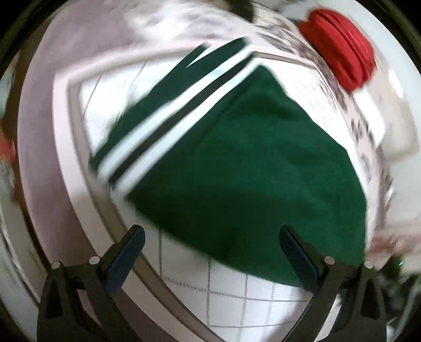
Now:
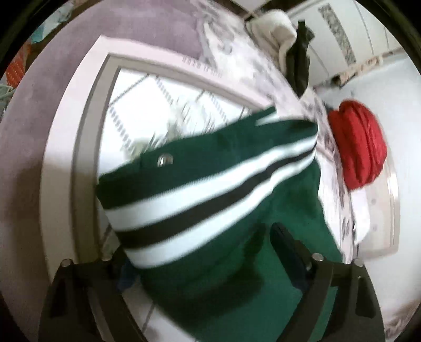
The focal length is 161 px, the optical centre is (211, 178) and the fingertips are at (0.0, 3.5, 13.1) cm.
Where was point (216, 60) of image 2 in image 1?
[149, 34]
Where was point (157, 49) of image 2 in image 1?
[98, 55]
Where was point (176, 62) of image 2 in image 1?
[116, 55]
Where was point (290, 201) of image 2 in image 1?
[252, 111]
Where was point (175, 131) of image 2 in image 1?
[132, 100]
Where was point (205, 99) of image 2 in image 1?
[148, 67]
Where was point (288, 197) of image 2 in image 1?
[245, 107]
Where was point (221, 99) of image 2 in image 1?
[163, 60]
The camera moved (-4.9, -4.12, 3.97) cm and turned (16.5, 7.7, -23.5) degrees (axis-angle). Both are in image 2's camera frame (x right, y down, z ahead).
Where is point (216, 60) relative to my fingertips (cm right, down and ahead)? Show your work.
Same point in image 1: (149, 34)
Lens distortion: large, but it has little effect on this depth
Corrected for the turn = (149, 34) rotated by (-16.5, -7.7, 23.5) degrees = (184, 84)
Disparity in x = 184 - 216 = -32 px
Pixels from centre = 184 - 211 = -27 px
Depth = (focal length * move right - pixels from centre * move ahead) / disparity = (161 * (-4.9) - (-27) * 3.97) / (-32) = (-788.9 - (-107.19)) / (-32) = -681.71 / (-32) = 21.3 cm
Right of the camera ~ 0.9 cm
Down from the camera ~ -19.4 cm
Offset = (right, down, depth) - fingertips = (0.9, -19.4, 21.3) - (0.0, 3.5, 13.1) = (0.9, -22.9, 8.2) cm
Between the fingers? no
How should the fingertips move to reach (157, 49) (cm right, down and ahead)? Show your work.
Same point in image 1: (98, 55)
Lens distortion: too large to triangulate
Estimated depth ~ 14.6 cm
Right of the camera ~ -6.9 cm
Down from the camera ~ -16.4 cm
Offset = (right, down, depth) - fingertips = (-6.9, -16.4, 14.6) - (0.0, 3.5, 13.1) = (-6.9, -19.9, 1.5) cm
Between the fingers? no
